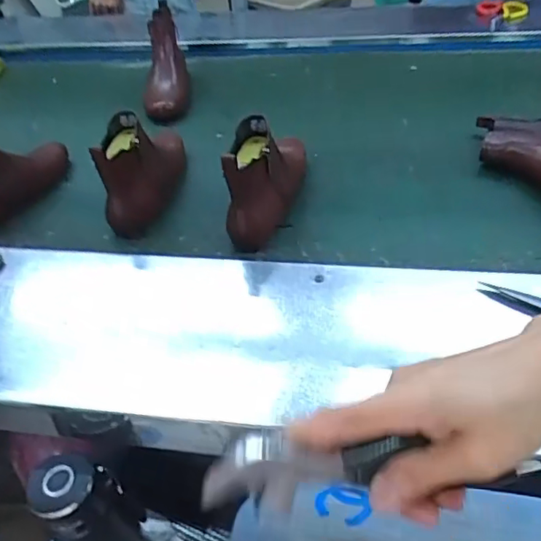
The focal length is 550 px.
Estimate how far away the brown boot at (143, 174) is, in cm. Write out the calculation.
Opposite edges: (129, 110), (129, 238)
True size: about 19.2 cm
Apparent size = 238 - 110 = 128 px
Depth = focal length * true size / apparent size = 550 * 19.2 / 128 = 82.5 cm
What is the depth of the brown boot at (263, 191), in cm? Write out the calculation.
Opposite edges: (293, 137), (240, 251)
True size: about 17.8 cm
Apparent size = sqrt((293 - 240)^2 + (251 - 137)^2) = 126 px
Depth = focal length * true size / apparent size = 550 * 17.8 / 126 = 77.7 cm
